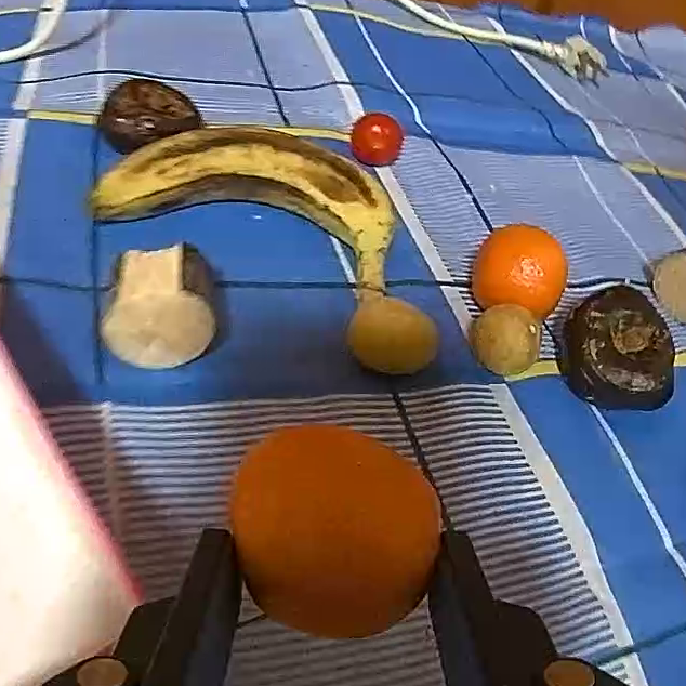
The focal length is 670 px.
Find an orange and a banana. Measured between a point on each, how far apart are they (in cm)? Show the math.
Orange: at (333, 518), depth ≈ 10.8 cm
Banana: at (219, 162), depth ≈ 24.4 cm
Gap across the image ≈ 11.3 cm
Depth gap = 24.4 - 10.8 = 13.6 cm
Total distance = √(gap across the image² + depth gap²) = √(11.3² + 13.6²) = 17.7 cm
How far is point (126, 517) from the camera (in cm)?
16.6
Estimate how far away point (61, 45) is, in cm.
32.5
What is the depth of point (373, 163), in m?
0.306
